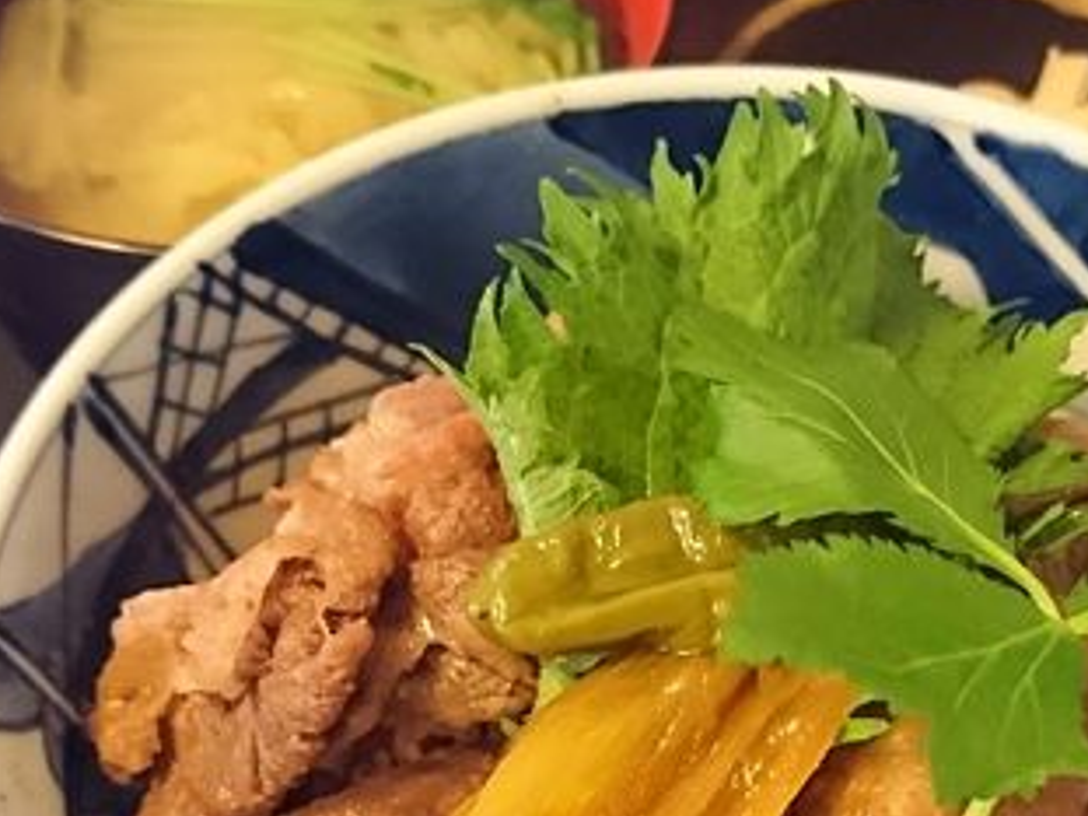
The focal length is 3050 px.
What's the grasp width for the green chili pepper? 12 mm
how far is the green chili pepper at pixel (613, 583) from the green garnish at pixel (841, 478) in real life 25 mm
How wide is the green garnish at pixel (841, 478) from the gripper's point of view? 56 mm
What depth would a depth sensor at the camera report for the green garnish at pixel (841, 478)? 274 mm
